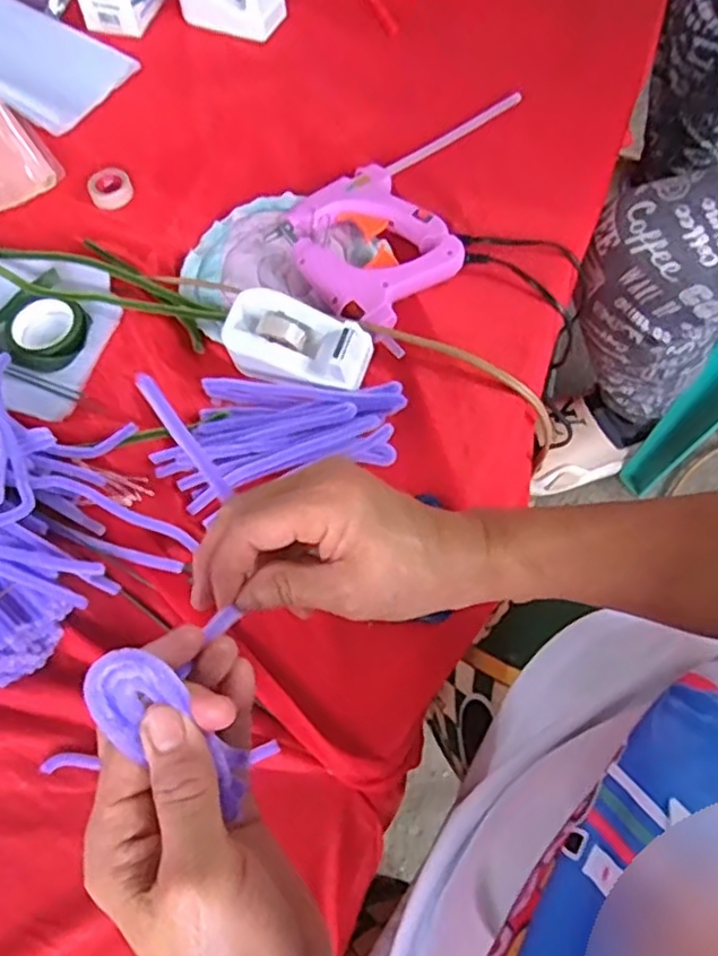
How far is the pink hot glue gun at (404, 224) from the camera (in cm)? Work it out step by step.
Opposite edges: (287, 216), (522, 98)
Real size ≈ 22.1 cm
Apparent size = √((522 − 287)² + (216 − 98)²) = 263 px
Focal length ≈ 720 px
Depth = focal length × real size ÷ apparent size = 720 × 22.1 ÷ 263 = 60.5 cm
